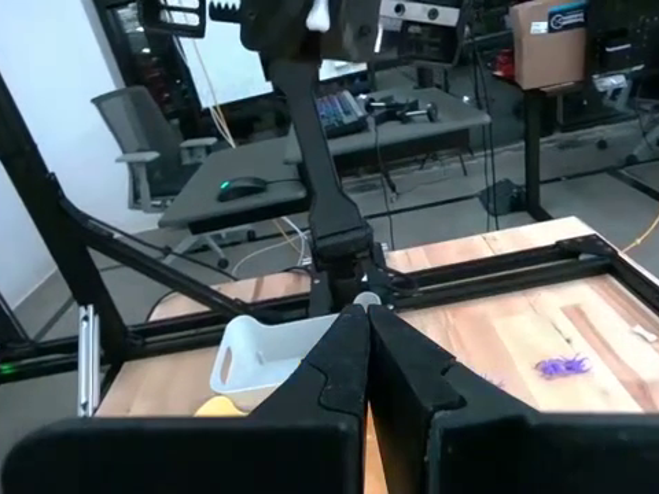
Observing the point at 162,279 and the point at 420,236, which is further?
the point at 420,236

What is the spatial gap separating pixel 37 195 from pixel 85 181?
2.941m

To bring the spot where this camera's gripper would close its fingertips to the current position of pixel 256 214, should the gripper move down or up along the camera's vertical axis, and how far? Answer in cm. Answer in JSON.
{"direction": "up", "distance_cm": 9.4}

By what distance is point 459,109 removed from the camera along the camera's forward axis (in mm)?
1059

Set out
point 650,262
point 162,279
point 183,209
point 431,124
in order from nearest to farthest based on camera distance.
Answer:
point 162,279, point 431,124, point 183,209, point 650,262

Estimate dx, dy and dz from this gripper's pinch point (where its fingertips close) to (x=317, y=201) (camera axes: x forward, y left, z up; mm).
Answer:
(492, 26, 81)

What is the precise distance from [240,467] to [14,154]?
63.8cm

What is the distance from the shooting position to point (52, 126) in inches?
115.24

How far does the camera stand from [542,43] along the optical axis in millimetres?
1999

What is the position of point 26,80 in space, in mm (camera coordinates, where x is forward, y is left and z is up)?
(2777, 1920, 1058)

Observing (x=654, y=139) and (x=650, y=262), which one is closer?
(x=650, y=262)

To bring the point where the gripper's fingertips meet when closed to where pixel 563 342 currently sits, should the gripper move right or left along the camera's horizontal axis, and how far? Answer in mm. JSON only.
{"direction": "right", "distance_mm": 269}

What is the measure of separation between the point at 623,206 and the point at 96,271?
2.763m

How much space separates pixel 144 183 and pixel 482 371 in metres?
2.528

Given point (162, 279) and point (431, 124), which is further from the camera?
point (431, 124)

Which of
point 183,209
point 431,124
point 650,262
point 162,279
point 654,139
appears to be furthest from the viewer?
point 654,139

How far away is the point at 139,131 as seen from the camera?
8.584 ft

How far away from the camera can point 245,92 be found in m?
3.003

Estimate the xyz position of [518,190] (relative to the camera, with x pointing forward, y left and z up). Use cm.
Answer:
(278.8, -118.9, 35.9)

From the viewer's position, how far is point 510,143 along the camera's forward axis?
11.293ft

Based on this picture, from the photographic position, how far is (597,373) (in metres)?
0.476

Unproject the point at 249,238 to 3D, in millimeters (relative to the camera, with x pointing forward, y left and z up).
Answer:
(3217, 579, 66)

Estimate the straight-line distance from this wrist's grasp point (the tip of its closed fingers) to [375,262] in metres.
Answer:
0.575

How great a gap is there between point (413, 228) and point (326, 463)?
9.242ft

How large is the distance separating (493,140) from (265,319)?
3229 mm

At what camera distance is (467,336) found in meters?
0.572

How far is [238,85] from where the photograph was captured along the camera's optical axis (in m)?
2.975
